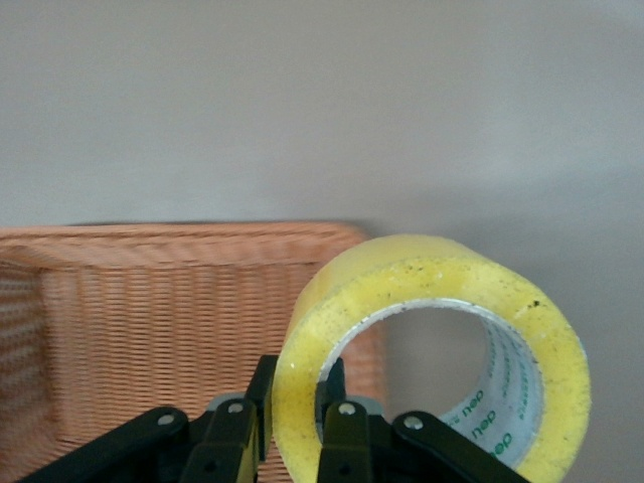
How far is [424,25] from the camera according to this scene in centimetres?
34.5

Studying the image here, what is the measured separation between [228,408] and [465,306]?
0.080m

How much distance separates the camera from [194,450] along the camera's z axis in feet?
0.306

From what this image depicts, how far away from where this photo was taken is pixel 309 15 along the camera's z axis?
0.348 m

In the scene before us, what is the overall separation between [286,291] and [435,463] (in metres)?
0.274

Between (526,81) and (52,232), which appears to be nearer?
(52,232)

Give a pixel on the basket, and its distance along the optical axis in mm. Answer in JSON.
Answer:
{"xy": [151, 333], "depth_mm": 372}

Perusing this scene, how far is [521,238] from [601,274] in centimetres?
8.0

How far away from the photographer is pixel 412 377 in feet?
1.208

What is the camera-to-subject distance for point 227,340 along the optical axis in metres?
0.370

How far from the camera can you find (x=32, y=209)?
37.0 cm

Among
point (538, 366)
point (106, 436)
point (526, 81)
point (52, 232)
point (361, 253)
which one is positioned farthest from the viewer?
point (526, 81)

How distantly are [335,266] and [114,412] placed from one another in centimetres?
34.7

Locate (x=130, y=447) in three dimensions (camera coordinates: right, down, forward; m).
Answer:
(-0.050, 0.052, 0.100)

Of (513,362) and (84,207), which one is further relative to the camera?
(84,207)

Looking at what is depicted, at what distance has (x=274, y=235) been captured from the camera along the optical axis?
0.305 meters

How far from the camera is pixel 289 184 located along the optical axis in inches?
14.13

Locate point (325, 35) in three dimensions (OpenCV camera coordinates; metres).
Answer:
(0.000, -0.189, 0.349)

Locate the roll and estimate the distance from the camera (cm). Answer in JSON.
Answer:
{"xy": [423, 278], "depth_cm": 12.2}
